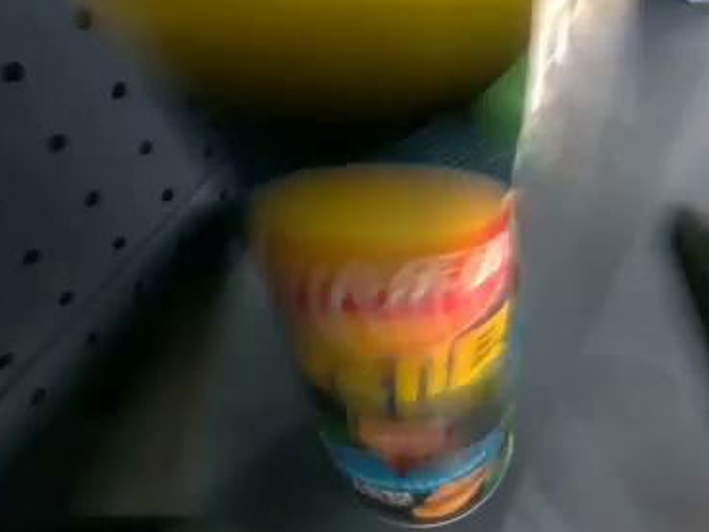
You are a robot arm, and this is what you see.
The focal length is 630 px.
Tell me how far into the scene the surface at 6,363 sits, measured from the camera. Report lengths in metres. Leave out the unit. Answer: 0.22
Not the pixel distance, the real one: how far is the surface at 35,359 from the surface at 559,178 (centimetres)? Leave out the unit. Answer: 24
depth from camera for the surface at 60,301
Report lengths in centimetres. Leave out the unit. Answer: 23
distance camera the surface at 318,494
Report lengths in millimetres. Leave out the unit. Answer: 230
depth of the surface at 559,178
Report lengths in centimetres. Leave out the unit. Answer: 30
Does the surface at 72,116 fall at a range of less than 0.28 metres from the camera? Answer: yes
